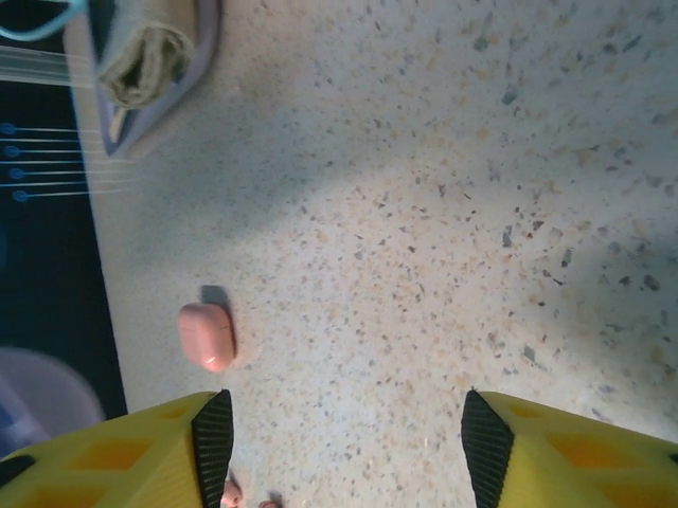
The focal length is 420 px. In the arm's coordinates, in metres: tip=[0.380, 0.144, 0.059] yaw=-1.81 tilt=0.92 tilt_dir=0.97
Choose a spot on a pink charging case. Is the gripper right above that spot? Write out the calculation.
Pink charging case: pixel (207, 336)
Spot straight below the gripper: (478, 353)
Gap right in the image ~ -0.182 m
Gap up in the image ~ -0.041 m (as if seen from straight overhead; perspective puts the point's pixel above the landing spot)
Image right, in the arm's axes = (cos(yaw), sin(yaw)) = (cos(-1.81), sin(-1.81)) = (-0.237, -0.972)
Image up, in the arm's axes = (-sin(yaw), cos(yaw)) = (0.972, -0.237)
Move = gap right * image right + gap up * image up = -0.182 * (-0.237, -0.972) + (-0.041) * (0.972, -0.237) = (0.003, 0.187) m
Target = tip + move = (0.380, 0.144) + (0.003, 0.187) = (0.383, 0.331) m
Distance to move = sqrt(0.003**2 + 0.187**2) = 0.187 m
Lined up (within 0.02 m)? 0.187 >= 0.02, so no
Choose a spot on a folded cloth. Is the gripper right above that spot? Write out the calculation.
Folded cloth: pixel (144, 58)
Spot straight below the gripper: (478, 353)
Gap right in the image ~ -0.169 m
Gap up in the image ~ 0.116 m
Image right, in the arm's axes = (cos(yaw), sin(yaw)) = (cos(-1.81), sin(-1.81)) = (-0.237, -0.972)
Image up, in the arm's axes = (-sin(yaw), cos(yaw)) = (0.972, -0.237)
Move = gap right * image right + gap up * image up = -0.169 * (-0.237, -0.972) + 0.116 * (0.972, -0.237) = (0.153, 0.137) m
Target = tip + move = (0.380, 0.144) + (0.153, 0.137) = (0.533, 0.281) m
Distance to move = sqrt(0.153**2 + 0.137**2) = 0.205 m
Lined up (within 0.02 m)? 0.205 >= 0.02, so no
